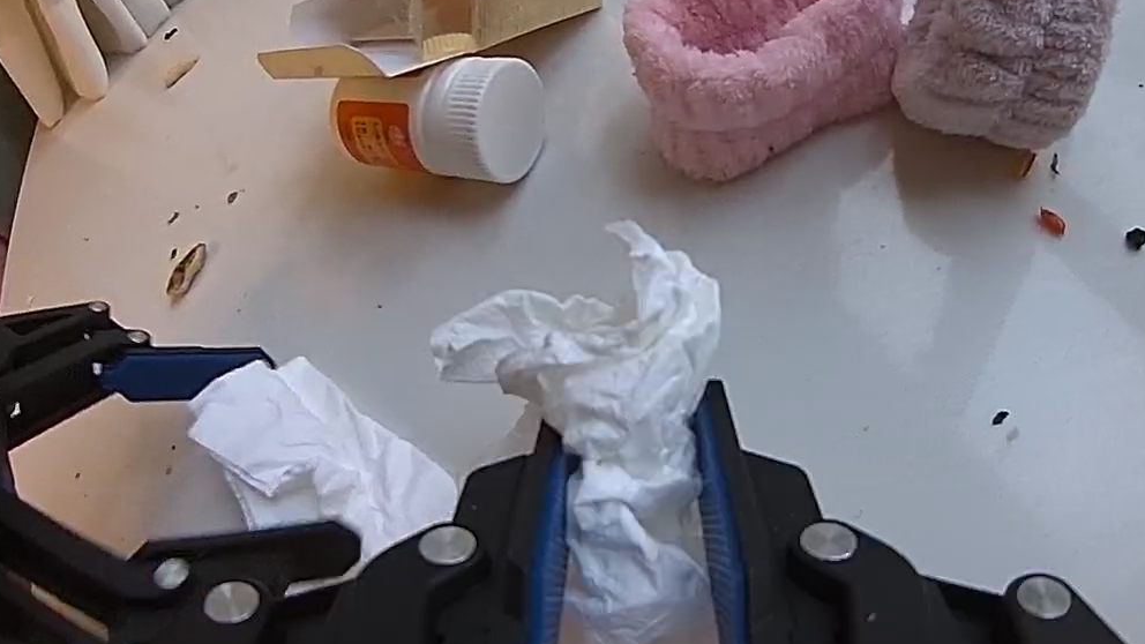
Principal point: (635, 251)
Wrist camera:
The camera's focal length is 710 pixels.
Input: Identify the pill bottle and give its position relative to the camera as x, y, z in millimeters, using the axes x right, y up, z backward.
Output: -48, 36, -206
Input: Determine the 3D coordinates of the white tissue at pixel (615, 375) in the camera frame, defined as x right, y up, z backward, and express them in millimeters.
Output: -2, -19, -101
